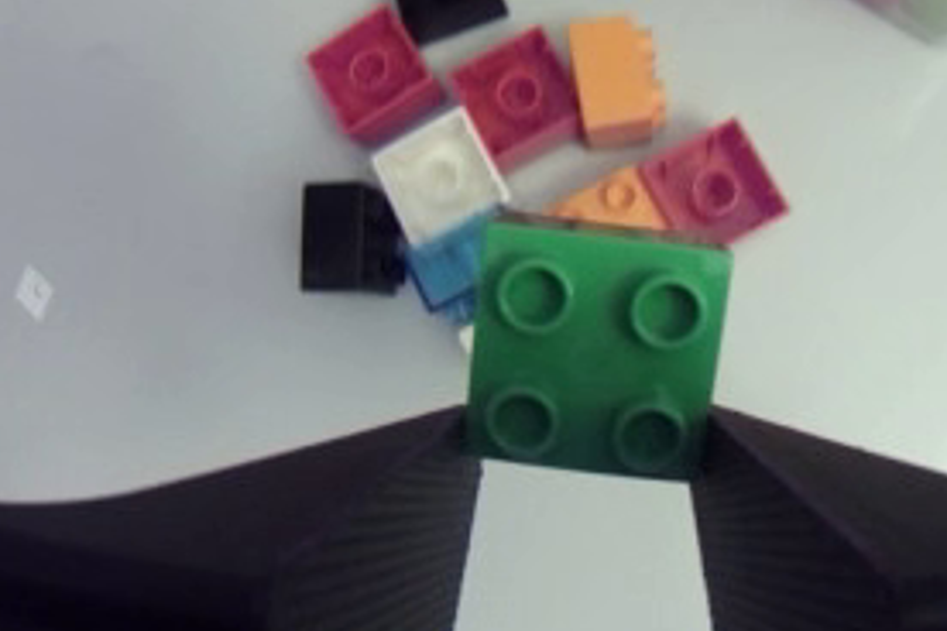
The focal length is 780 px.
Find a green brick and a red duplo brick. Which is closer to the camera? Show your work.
Green brick: pixel (598, 337), depth: about 9.2 cm
Red duplo brick: pixel (368, 70), depth: about 23.5 cm
Compare the depths: 9.2 < 23.5
Answer: green brick
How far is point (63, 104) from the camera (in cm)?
26.2
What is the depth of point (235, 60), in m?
0.257
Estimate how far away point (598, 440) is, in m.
0.093
